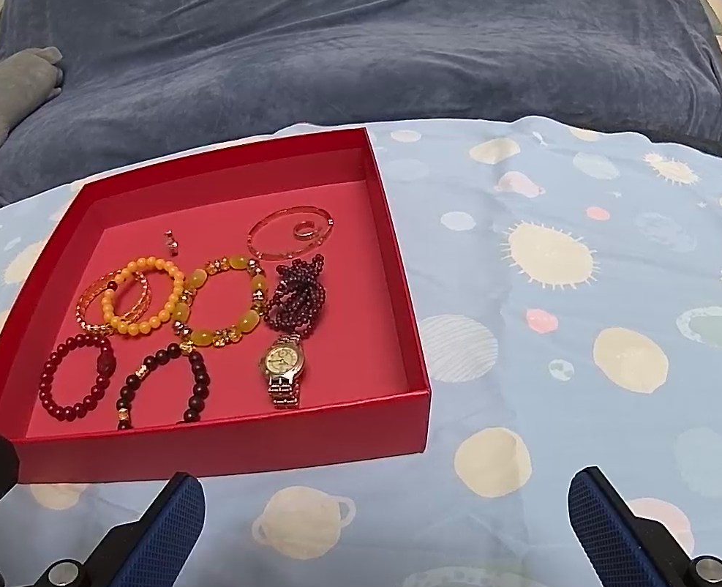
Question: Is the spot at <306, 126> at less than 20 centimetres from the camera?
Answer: no

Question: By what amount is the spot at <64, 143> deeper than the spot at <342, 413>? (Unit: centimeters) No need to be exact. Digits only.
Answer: 64

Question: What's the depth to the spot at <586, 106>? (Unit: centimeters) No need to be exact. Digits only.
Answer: 82

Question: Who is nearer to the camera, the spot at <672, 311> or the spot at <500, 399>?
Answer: spot at <500, 399>

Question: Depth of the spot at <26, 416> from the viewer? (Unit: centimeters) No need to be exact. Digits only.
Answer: 22

